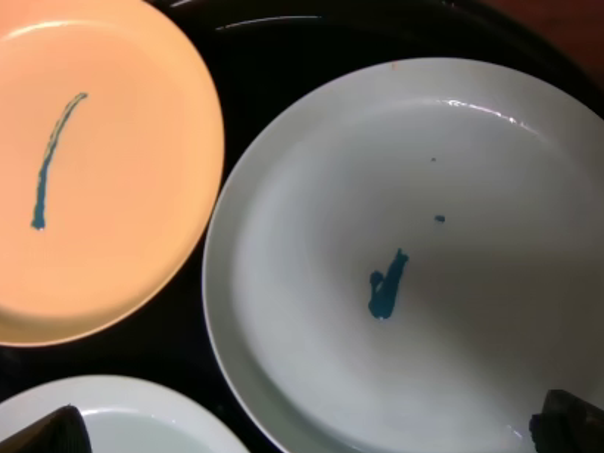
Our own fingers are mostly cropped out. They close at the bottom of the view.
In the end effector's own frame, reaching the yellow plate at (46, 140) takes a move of 0.134 meters to the left, 0.026 meters up and 0.181 meters forward.
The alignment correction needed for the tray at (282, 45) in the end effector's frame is 0.010 meters to the left and 0.071 meters up.
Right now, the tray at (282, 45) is 0.217 meters from the gripper tips.
